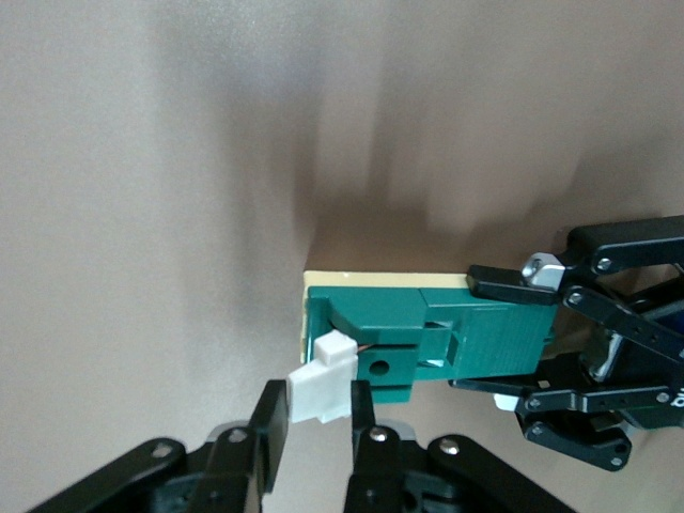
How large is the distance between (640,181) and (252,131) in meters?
0.192

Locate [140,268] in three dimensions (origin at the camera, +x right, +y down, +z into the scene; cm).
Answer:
(-9.5, 0.5, 19.2)

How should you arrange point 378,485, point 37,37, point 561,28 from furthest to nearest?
point 561,28 > point 37,37 > point 378,485

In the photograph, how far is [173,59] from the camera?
15.9 cm

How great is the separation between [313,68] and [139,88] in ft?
0.227

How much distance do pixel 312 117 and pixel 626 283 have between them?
0.653 ft

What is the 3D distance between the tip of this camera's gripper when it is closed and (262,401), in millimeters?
29

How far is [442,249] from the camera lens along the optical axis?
20.9 centimetres

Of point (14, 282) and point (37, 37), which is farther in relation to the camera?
point (14, 282)

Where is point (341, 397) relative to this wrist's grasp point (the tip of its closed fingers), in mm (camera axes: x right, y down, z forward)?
(9, -3, 5)

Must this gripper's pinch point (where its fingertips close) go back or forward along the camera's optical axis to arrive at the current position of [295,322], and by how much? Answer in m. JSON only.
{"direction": "forward", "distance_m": 0.051}

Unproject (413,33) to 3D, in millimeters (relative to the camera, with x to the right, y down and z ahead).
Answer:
(28, -91, 166)

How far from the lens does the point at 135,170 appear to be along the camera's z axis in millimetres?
174

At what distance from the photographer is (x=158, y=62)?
159mm

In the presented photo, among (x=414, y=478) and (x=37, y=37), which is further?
(x=37, y=37)

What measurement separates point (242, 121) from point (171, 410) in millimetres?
162

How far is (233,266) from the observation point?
0.197 m

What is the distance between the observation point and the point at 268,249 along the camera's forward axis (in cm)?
19.6

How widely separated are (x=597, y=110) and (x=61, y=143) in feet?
0.767

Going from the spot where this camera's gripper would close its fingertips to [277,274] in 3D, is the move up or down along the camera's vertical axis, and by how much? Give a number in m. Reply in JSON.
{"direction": "up", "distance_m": 0.052}

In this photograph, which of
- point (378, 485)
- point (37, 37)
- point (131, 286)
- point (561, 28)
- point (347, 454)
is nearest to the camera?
point (378, 485)

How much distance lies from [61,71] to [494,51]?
17.2 cm

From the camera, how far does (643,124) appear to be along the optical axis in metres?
0.195

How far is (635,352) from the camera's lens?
194 millimetres

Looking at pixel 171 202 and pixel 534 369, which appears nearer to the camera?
pixel 171 202

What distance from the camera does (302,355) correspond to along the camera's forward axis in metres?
0.192

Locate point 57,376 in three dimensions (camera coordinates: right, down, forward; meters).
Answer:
(-0.148, 0.061, 0.210)
